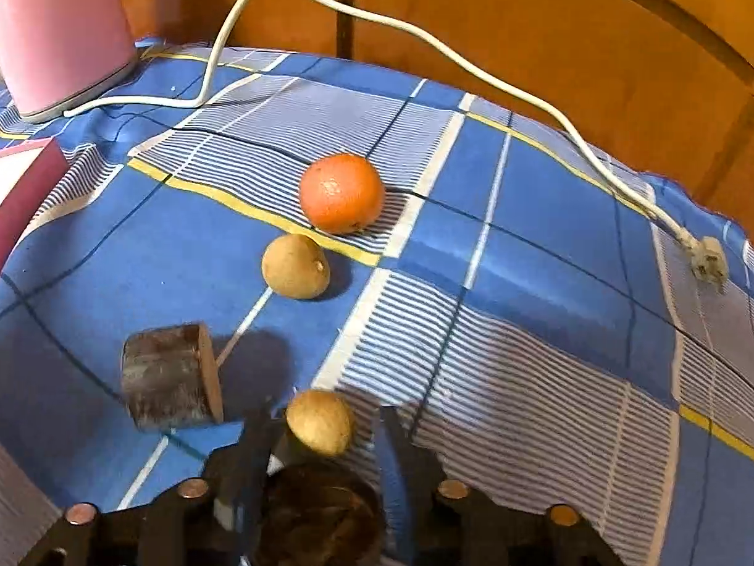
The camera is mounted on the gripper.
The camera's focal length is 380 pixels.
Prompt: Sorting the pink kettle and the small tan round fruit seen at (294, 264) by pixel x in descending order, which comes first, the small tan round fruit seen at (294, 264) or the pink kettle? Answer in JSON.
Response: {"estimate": "the small tan round fruit"}

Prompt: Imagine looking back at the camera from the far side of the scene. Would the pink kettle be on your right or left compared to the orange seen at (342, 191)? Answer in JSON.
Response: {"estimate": "right"}

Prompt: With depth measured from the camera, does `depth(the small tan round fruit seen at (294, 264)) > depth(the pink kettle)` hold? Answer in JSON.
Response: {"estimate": "no"}

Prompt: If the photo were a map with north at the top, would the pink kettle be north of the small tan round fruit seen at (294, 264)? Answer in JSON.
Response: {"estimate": "yes"}

